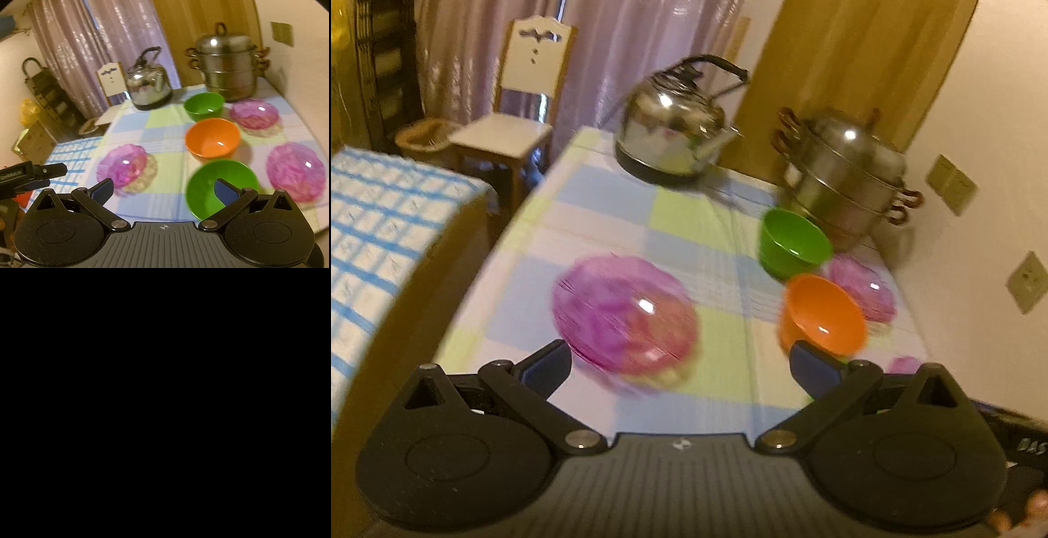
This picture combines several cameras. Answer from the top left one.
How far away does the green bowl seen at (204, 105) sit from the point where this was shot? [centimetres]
About 57.3 cm
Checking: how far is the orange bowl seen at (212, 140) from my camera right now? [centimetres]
About 44.4 cm
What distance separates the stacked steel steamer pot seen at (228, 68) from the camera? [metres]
About 0.486 m
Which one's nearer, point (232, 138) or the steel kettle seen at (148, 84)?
Point (232, 138)
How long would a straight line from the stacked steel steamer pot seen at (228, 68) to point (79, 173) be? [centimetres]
About 112.0 cm
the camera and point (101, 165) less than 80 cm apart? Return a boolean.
True
